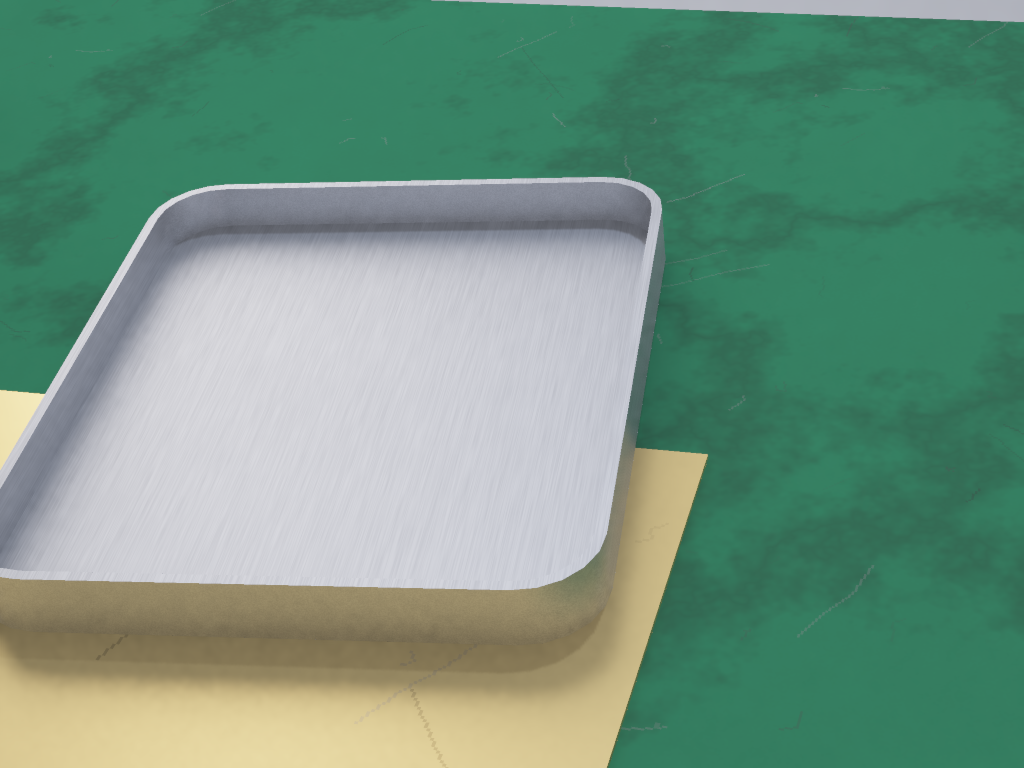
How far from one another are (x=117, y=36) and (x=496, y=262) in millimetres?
204

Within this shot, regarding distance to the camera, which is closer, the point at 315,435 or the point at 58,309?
the point at 315,435

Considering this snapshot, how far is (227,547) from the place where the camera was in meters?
0.370

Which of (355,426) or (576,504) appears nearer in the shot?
(576,504)

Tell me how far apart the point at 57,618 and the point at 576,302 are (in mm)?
140

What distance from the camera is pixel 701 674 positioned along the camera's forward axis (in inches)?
13.12

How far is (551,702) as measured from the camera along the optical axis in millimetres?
330

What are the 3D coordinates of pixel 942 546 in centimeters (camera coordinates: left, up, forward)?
(-8.2, -3.1, 35.4)

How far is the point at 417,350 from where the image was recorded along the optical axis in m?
0.419

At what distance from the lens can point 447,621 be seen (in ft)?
1.122

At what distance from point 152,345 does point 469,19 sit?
185 mm

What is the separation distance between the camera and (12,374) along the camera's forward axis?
437 millimetres

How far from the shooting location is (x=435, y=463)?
38.5cm

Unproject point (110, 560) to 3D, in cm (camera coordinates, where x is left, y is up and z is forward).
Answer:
(8.0, -3.5, 37.1)

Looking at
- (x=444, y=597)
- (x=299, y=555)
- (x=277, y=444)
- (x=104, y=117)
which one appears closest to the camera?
(x=444, y=597)

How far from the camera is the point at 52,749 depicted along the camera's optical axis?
0.334 meters

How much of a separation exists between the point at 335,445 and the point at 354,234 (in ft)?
0.284
